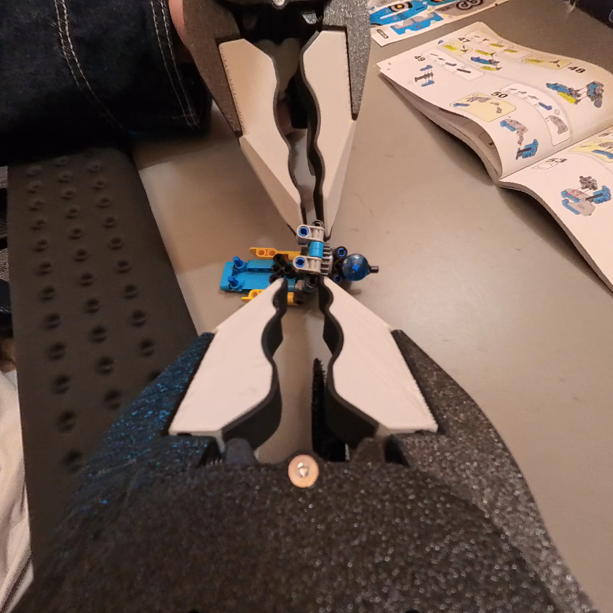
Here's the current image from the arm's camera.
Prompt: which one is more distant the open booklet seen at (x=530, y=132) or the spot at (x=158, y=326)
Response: The open booklet seen at (x=530, y=132).

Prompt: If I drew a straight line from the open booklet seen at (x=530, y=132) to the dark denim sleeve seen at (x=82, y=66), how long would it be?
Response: Around 335 millimetres.

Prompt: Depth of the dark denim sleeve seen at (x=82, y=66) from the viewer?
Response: Around 183 millimetres.

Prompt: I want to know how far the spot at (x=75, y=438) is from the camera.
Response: Around 136 millimetres.

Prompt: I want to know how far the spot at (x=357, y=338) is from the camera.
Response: Around 91 millimetres.

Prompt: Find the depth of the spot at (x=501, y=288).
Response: Around 178 millimetres.

